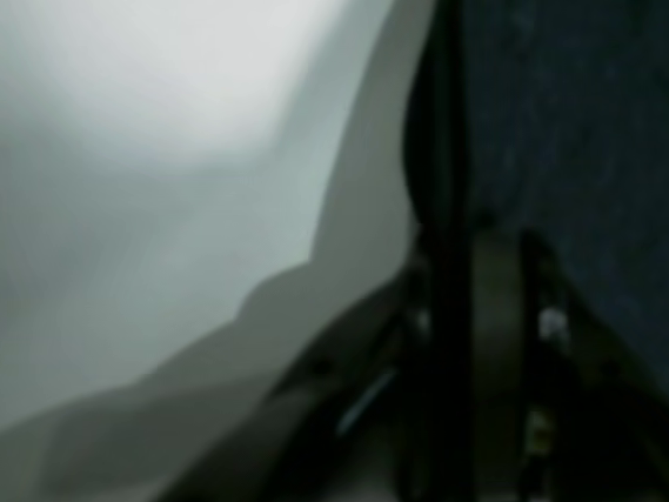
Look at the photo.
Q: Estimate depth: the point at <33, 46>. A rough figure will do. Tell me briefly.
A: Measured from the camera, the point at <33, 46> is 4 inches away.
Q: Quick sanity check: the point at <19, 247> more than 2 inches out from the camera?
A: yes
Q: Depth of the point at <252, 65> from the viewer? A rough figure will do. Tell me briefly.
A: The camera is separated from the point at <252, 65> by 5 inches.
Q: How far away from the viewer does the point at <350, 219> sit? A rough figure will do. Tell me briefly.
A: From the lens, the point at <350, 219> is about 5 inches away.
